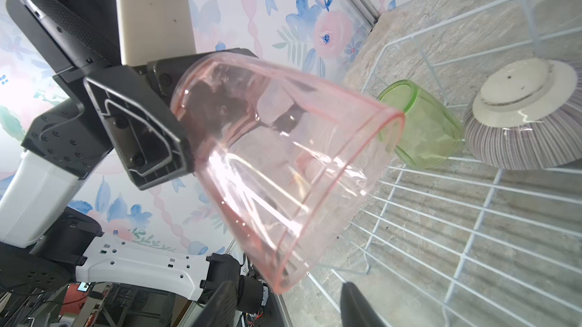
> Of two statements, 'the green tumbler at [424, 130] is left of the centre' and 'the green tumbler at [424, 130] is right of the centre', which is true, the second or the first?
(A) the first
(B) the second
B
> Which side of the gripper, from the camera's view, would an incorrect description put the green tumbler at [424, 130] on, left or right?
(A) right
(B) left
B
